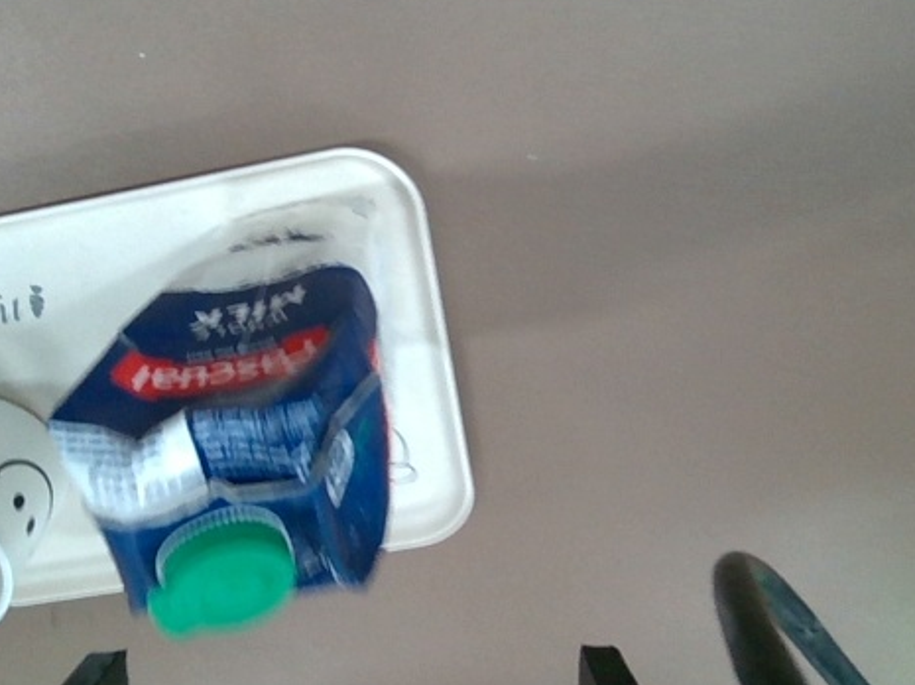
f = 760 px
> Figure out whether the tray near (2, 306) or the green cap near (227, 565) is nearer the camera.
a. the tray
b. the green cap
b
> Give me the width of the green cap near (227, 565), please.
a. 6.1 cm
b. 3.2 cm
b
